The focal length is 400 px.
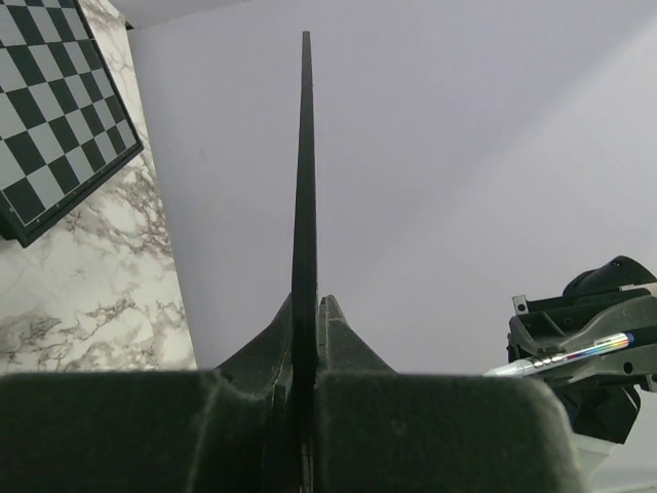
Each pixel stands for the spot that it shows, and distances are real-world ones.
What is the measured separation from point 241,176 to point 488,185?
44.4 centimetres

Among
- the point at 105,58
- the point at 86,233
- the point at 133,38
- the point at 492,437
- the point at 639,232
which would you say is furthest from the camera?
the point at 133,38

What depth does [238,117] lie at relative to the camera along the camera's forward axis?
0.74 m

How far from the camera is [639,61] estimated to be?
69.7 cm

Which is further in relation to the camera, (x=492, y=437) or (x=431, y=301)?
(x=431, y=301)

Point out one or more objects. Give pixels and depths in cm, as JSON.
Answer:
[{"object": "board", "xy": [64, 108], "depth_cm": 45.3}]

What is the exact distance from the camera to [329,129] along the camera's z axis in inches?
28.86

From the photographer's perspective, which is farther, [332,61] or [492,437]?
[332,61]

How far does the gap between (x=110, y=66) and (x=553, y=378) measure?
0.72 meters

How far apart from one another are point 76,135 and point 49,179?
0.285ft

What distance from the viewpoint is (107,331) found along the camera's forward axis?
48.2 centimetres

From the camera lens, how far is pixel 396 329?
2.359ft

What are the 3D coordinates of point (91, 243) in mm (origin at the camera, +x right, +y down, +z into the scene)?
(-293, -9, 488)

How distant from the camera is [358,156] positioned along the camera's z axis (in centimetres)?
72.8

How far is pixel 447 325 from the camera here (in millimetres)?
713

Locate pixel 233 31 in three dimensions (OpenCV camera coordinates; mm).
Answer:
(-183, -413, 748)

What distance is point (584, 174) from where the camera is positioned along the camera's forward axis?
69.9cm

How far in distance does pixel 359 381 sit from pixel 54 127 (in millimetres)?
520
